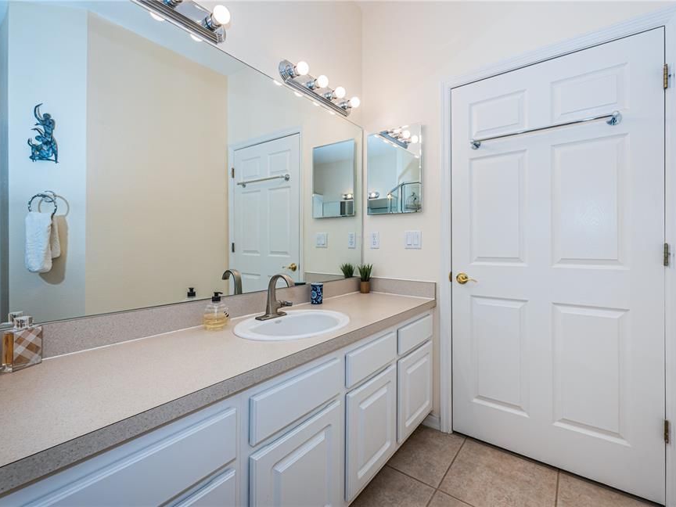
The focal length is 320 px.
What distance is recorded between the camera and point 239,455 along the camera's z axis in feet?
2.88

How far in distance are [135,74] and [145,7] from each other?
25 cm

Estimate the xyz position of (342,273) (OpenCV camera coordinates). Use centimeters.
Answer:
(4, 13, 213)

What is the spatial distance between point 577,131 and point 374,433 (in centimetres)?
168

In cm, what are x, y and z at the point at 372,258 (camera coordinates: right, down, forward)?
(25, 4, 221)

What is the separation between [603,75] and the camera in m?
1.40

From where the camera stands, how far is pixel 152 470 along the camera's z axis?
0.71m

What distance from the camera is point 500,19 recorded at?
168cm

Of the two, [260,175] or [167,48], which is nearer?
[167,48]

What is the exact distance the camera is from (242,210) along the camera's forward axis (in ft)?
5.09

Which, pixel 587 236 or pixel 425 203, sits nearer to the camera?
pixel 587 236

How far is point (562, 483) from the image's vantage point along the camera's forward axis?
4.77ft

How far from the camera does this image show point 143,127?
122cm

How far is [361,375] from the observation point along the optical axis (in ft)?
4.26

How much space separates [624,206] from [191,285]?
6.27 feet

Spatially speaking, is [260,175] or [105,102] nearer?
[105,102]

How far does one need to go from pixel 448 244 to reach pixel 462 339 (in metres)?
0.56

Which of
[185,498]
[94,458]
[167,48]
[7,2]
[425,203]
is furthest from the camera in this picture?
[425,203]

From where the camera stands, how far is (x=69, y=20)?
1054 millimetres

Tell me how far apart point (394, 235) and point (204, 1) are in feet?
4.90

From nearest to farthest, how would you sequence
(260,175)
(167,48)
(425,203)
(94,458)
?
(94,458) < (167,48) < (260,175) < (425,203)

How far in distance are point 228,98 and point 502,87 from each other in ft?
4.58

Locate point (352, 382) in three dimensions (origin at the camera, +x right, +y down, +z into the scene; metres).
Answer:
(0.06, 0.50, 1.25)
